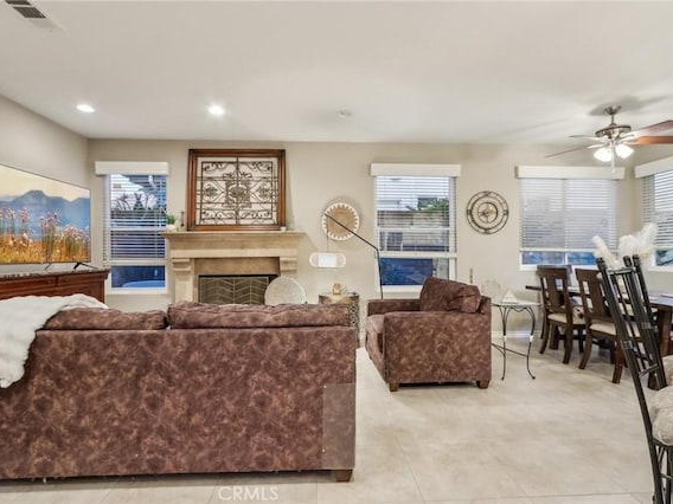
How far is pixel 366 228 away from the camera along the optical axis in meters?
5.00

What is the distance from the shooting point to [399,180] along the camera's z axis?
507cm

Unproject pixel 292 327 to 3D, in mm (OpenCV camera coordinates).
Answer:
(-216, 368, 1862)

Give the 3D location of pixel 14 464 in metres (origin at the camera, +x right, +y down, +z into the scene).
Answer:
(-1.49, 0.98, 1.80)

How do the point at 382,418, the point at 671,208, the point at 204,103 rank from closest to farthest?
1. the point at 382,418
2. the point at 204,103
3. the point at 671,208

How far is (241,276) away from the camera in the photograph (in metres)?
4.92

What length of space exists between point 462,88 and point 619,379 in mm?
2865

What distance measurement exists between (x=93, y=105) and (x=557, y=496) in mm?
4733

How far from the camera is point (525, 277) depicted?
5034 millimetres

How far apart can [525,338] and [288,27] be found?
14.9ft

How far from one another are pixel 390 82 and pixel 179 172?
3040 millimetres

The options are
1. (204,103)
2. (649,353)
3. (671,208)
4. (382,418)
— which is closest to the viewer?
(649,353)

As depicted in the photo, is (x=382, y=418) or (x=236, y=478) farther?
(x=382, y=418)

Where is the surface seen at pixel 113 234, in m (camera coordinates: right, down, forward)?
(-2.88, -0.22, 4.97)

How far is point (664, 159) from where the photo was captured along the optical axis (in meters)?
4.49

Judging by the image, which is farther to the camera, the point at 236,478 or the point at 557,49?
the point at 557,49

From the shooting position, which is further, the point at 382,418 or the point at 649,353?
the point at 382,418

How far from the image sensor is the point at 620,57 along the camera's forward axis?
273 cm

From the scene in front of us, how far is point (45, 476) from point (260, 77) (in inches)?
115

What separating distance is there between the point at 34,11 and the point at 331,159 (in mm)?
3179

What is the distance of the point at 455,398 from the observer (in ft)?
9.69

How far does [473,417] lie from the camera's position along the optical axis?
8.53 ft

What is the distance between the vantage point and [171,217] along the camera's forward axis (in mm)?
4702
